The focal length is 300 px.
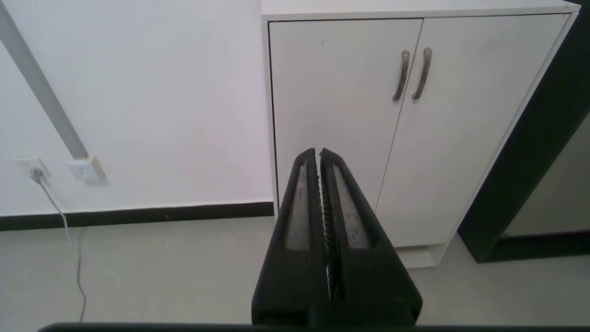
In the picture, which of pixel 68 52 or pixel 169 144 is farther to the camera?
pixel 169 144

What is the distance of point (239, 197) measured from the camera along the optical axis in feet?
3.27

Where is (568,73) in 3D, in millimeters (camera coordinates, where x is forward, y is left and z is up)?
(592, -547, 191)

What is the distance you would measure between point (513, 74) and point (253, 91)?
53.9cm

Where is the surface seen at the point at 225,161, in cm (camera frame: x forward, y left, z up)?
(89.6, 19.9, 2.3)

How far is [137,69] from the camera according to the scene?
703mm

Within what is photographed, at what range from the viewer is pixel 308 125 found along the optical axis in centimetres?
53.0

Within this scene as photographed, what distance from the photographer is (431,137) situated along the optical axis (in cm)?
58.1

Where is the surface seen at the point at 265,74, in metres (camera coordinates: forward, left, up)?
(0.455, 0.042, 0.144)

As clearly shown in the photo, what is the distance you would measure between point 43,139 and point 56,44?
28.3cm

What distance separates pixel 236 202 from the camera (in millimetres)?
1005

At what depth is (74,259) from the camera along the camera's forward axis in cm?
92.9

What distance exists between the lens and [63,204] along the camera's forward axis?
0.95 meters

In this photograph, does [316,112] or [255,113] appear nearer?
[316,112]

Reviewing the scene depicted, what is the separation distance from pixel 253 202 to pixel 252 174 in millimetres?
118

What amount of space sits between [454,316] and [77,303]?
1.04 meters

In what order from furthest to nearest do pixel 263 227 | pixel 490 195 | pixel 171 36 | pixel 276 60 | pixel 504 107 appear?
pixel 263 227 > pixel 490 195 > pixel 171 36 > pixel 504 107 > pixel 276 60

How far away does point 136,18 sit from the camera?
63.7 centimetres

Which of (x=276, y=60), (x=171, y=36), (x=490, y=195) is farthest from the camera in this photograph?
(x=490, y=195)

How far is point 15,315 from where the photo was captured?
81.1 centimetres

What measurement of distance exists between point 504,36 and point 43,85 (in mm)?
940

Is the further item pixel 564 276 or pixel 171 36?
pixel 564 276

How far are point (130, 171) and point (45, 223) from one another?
0.39 meters
